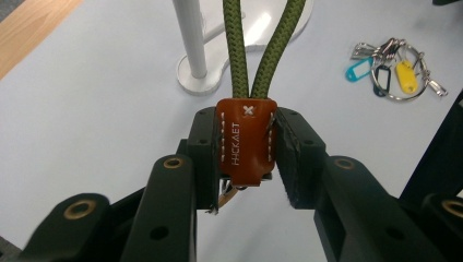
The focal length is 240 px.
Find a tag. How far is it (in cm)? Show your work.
Position in the image: (245, 115)
Opposite edges: (246, 98), (246, 186)
Apparent size = 186 − 98 = 88 px
True size ≈ 3.5 cm
Distance = focal length × true size ÷ apparent size = 240 × 3.5 ÷ 88 = 9.5 cm
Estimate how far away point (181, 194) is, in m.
0.06
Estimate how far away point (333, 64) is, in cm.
33.3
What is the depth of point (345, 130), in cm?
32.0
